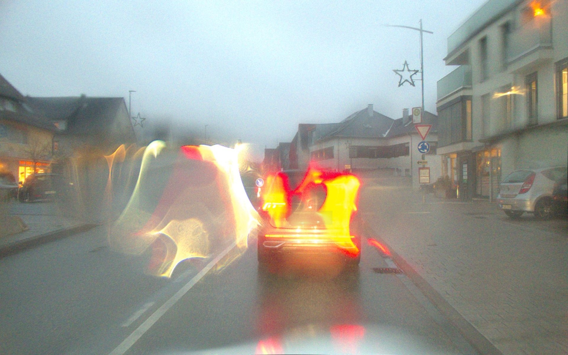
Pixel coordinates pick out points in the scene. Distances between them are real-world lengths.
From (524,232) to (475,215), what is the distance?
467 centimetres

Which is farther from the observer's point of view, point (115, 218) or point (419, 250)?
point (115, 218)

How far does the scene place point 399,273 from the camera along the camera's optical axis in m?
7.68

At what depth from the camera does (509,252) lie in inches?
350

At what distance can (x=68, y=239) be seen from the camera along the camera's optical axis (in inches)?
443

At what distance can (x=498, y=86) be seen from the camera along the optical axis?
2584 centimetres

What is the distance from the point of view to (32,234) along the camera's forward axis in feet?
35.3

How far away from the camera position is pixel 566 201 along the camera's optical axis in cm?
1107

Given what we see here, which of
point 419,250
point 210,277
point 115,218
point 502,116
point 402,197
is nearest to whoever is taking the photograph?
point 210,277

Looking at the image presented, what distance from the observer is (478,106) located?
2830 centimetres

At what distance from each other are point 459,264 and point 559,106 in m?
15.5

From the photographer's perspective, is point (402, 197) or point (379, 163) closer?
point (402, 197)

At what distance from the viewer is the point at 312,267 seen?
7.67 metres

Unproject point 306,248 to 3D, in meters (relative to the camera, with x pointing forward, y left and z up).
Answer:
(7.58, -0.29, -1.11)

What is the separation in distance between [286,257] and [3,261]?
200 inches

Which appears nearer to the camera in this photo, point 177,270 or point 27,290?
point 27,290

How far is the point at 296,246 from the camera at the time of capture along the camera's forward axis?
7587mm

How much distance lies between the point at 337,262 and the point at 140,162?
7002 centimetres

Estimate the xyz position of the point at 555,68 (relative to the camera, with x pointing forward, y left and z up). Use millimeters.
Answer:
(20421, -11411, 4330)

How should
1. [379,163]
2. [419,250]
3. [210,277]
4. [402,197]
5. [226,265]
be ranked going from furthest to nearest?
[379,163] → [402,197] → [419,250] → [226,265] → [210,277]

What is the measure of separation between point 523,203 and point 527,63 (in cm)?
1071

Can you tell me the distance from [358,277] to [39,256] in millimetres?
5973

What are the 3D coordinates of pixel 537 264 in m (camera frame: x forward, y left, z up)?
(7.62, -3.97, -1.37)
